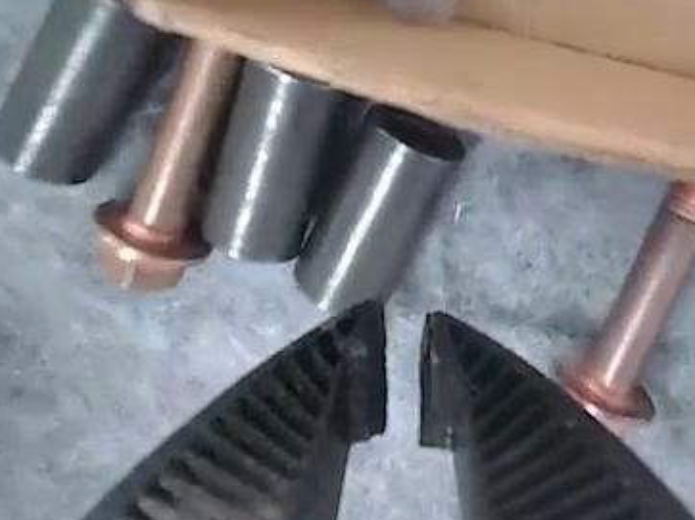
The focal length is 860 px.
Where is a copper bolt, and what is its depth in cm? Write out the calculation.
Pixel: (167, 185)
Opposite edges: (124, 282), (233, 83)
Size in the image = sqrt((233 - 124)**2 + (282 - 83)**2) = 227 px
Real size ~ 4.1 cm
Distance = focal length * real size / size in the image = 860 * 4.1 / 227 = 15.5 cm
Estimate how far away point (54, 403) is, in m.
0.189
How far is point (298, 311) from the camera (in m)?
0.178
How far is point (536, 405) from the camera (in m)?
0.109
